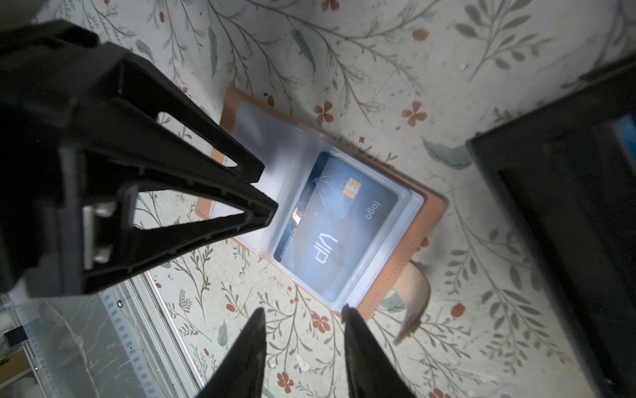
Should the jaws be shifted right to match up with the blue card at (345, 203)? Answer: yes
